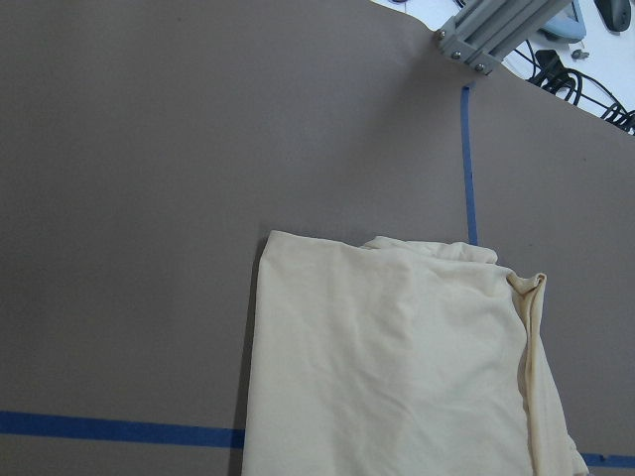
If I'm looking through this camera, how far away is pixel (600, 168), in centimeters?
55.0 centimeters

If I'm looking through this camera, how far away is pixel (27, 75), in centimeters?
28.0 centimeters

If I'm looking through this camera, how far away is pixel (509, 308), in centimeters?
38.9 centimeters

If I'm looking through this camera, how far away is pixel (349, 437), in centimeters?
29.3 centimeters

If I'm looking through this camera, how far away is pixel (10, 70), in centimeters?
27.7 centimeters

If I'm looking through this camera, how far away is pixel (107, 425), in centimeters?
23.8 centimeters

